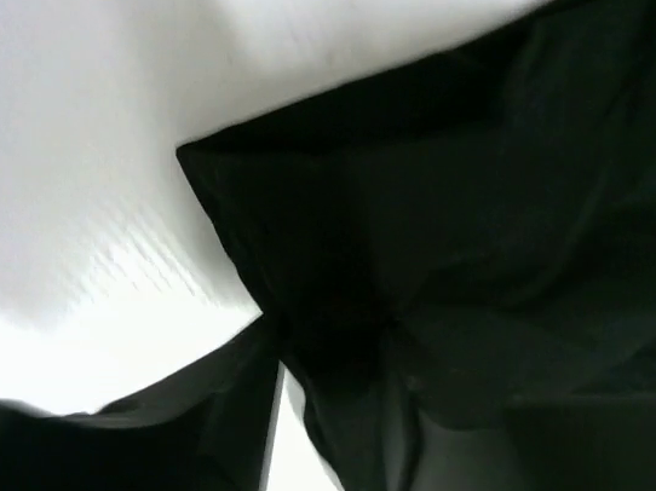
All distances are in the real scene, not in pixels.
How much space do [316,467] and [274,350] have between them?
3.81 inches

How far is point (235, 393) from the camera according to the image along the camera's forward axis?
88 mm

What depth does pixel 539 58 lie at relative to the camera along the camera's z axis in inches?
5.34

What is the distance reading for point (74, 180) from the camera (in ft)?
0.425

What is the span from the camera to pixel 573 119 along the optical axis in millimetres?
143

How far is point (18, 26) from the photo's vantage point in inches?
4.43

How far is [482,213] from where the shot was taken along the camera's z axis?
5.83 inches

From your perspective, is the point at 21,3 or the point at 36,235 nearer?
the point at 21,3

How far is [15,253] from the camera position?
0.135 m

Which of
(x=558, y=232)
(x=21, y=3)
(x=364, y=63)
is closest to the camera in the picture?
(x=21, y=3)

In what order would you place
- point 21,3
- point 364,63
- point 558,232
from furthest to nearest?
point 558,232 → point 364,63 → point 21,3

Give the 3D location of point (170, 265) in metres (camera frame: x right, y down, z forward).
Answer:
(-0.048, 0.006, 0.146)

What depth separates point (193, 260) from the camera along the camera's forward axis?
0.481ft

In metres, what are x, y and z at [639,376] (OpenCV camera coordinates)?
(0.133, 0.056, 0.190)

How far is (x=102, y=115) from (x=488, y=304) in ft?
0.433

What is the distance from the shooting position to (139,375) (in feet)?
0.530

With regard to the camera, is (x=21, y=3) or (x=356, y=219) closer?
(x=21, y=3)

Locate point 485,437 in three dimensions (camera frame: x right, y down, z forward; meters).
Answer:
(0.014, 0.017, 0.041)

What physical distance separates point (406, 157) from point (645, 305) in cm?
11.3

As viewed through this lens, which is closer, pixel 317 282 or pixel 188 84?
pixel 188 84

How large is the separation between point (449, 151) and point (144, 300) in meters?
0.104

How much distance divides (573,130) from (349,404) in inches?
4.56

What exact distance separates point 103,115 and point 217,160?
1.16 inches
